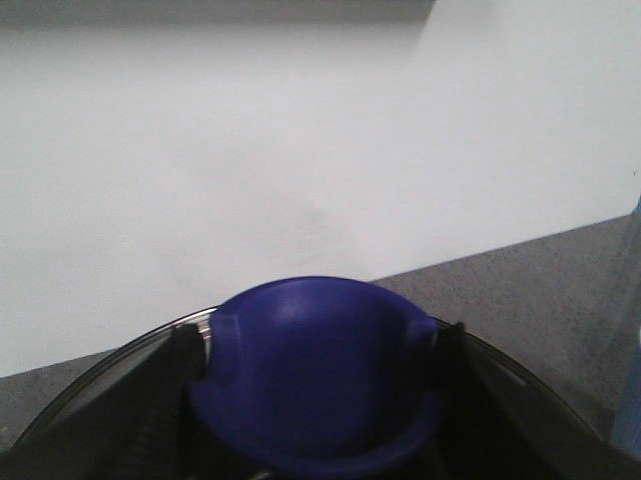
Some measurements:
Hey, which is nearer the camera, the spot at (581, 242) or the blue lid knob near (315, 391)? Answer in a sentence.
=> Of the spot at (581, 242) and the blue lid knob near (315, 391), the one in front from the camera's view is the blue lid knob near (315, 391).
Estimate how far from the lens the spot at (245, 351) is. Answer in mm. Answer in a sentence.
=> From the viewpoint of this photo, the spot at (245, 351) is 113 mm away.
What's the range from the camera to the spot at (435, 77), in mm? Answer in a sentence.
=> From the lens, the spot at (435, 77) is about 437 mm away.
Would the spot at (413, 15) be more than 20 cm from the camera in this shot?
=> yes
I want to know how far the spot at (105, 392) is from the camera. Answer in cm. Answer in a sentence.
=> The spot at (105, 392) lies at roughly 8.1 cm from the camera.
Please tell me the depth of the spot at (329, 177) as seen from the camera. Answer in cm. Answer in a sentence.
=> Along the camera's viewing axis, the spot at (329, 177) is 43.5 cm out.
